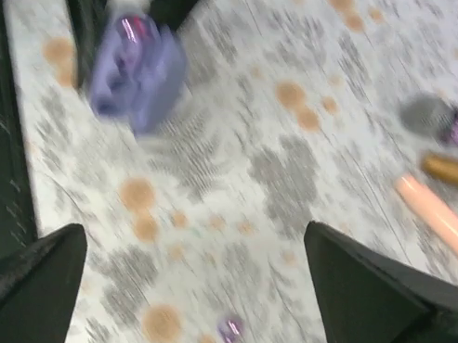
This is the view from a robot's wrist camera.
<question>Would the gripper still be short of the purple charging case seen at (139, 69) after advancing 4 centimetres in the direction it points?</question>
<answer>Yes.</answer>
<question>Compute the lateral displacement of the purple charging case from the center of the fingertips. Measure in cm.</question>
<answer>Left by 3.0 centimetres.</answer>
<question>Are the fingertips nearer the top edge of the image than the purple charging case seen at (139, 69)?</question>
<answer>No.</answer>
